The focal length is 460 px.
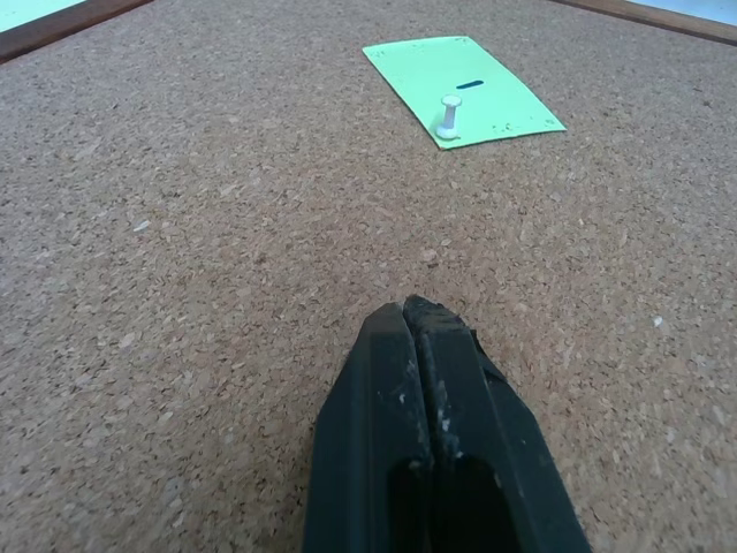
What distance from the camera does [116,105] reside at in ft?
0.51

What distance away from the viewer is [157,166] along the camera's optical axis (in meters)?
0.14

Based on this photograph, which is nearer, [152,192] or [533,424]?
[533,424]

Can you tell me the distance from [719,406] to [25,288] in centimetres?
16.1

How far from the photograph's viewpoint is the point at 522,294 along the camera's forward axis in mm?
114

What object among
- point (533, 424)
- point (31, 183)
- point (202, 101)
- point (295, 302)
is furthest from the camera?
point (202, 101)

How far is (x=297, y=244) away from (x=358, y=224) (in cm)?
1.8

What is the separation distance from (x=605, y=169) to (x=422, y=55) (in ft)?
0.29

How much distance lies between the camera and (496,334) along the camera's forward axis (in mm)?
106

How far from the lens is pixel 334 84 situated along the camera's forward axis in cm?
17.2

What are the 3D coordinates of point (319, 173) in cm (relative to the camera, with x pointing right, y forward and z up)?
(-1.5, 13.9, 3.2)

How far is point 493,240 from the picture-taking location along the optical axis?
0.412 feet

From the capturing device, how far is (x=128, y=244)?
0.12 meters

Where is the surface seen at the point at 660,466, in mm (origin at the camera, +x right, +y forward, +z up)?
(58, 90, -37)

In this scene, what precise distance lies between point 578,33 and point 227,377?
0.22m

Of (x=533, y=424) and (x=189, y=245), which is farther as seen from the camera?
(x=189, y=245)

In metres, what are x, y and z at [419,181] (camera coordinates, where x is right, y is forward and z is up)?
(0.016, 0.139, 0.030)

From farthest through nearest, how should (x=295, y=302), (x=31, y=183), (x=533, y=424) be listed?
(x=31, y=183), (x=295, y=302), (x=533, y=424)

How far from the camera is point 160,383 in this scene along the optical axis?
0.10m

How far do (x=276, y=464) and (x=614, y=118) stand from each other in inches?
6.58

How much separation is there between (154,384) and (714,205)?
16.5 centimetres

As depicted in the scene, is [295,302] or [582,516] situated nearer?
[582,516]

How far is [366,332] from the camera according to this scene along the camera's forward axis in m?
0.09
